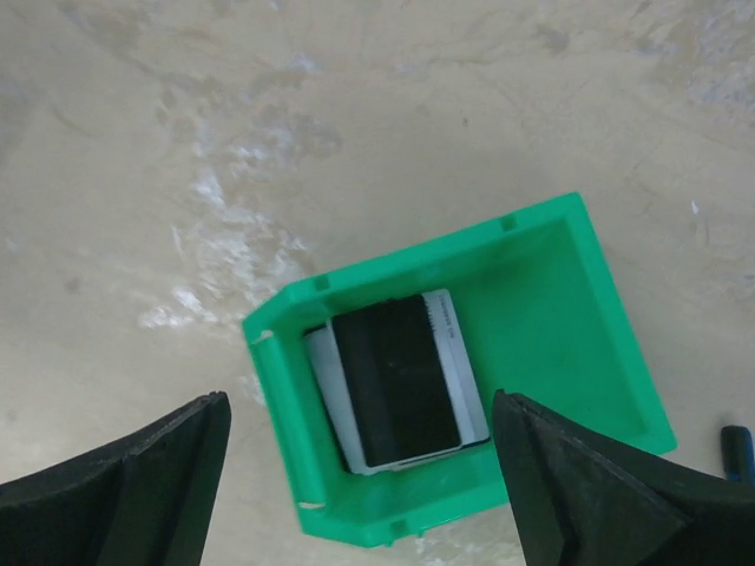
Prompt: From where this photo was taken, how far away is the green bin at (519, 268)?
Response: 297 mm

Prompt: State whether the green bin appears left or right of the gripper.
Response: Right

